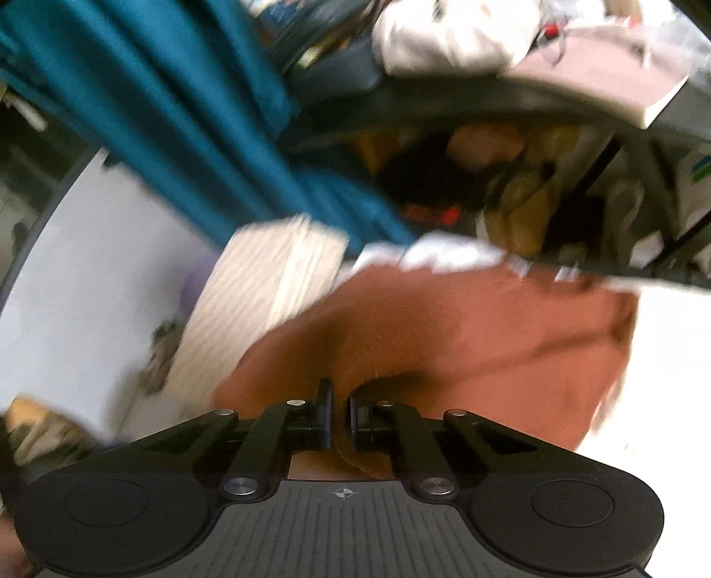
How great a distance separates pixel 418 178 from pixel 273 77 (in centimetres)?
39.7

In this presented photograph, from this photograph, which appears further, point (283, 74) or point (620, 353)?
point (283, 74)

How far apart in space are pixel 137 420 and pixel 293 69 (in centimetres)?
178.8

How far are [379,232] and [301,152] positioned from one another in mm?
208

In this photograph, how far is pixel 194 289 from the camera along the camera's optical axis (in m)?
1.591

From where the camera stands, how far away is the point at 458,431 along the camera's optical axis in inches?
3.05

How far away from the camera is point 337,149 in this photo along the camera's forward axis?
0.521 metres

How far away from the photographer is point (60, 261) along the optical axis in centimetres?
125.3

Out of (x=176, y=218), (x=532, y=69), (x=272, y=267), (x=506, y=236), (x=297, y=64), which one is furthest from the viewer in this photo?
(x=176, y=218)

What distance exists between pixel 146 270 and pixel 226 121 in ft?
5.104

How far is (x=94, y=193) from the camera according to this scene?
4.289ft

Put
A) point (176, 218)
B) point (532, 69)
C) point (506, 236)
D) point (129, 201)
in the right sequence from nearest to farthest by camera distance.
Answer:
point (532, 69), point (506, 236), point (129, 201), point (176, 218)

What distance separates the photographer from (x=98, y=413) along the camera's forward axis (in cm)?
150.0

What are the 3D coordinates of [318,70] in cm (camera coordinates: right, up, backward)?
(-2.9, 32.6, -36.3)

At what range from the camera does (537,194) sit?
0.561 metres

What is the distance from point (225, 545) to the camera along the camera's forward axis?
4.0cm

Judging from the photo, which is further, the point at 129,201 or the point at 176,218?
the point at 176,218

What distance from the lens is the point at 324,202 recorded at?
1.749ft

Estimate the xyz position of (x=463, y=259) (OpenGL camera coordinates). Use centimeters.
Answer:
(14.9, 6.2, -38.0)

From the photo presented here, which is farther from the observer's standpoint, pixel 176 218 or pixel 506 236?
pixel 176 218

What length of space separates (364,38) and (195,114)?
245 millimetres

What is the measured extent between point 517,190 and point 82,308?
6.287 ft

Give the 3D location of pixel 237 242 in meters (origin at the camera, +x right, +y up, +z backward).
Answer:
(-0.183, 0.124, -0.570)
